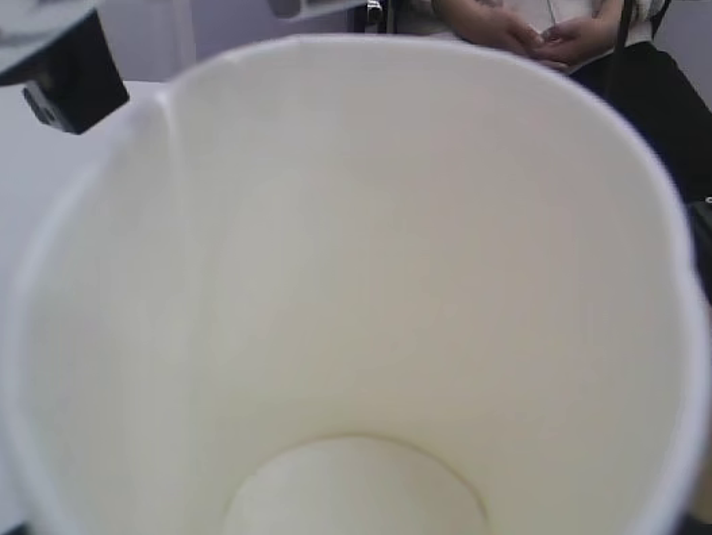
- the spot at (x=681, y=96) depth: 1.28 m.
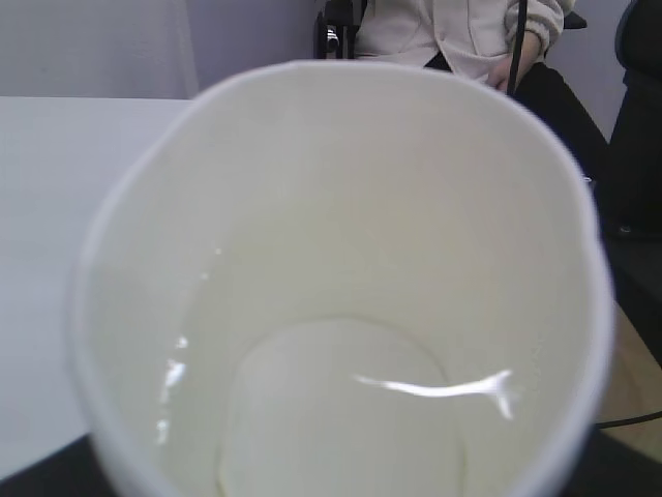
- the spot at (x=70, y=237) depth: 0.42 m.
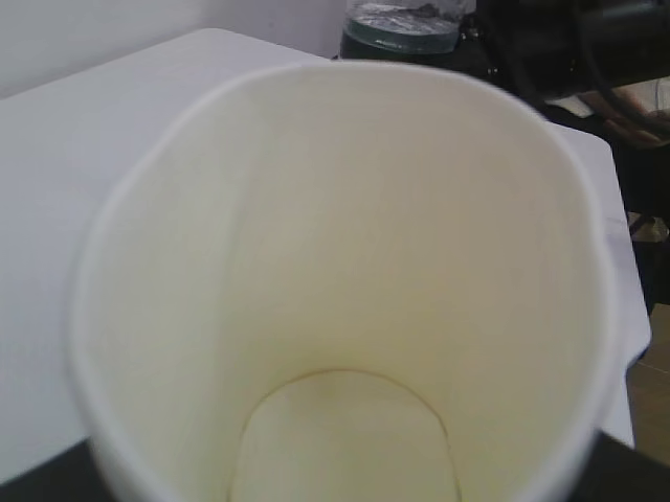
- the spot at (x=292, y=19) depth: 0.97 m.
